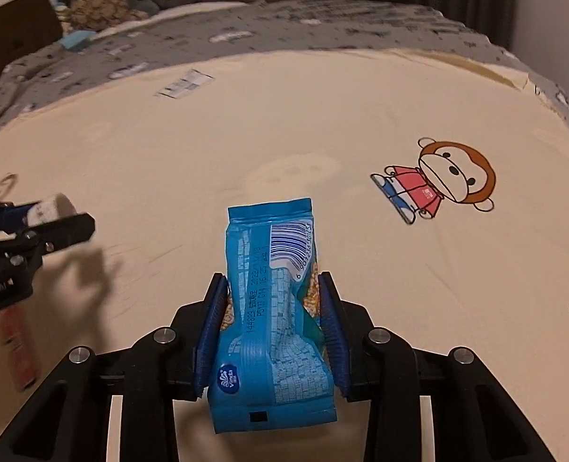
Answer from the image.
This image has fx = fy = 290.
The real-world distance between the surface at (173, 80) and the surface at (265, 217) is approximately 371 mm.
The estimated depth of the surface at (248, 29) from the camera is 532 mm.
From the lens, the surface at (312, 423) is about 81 mm away.
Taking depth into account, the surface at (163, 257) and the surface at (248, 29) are 581 mm apart.
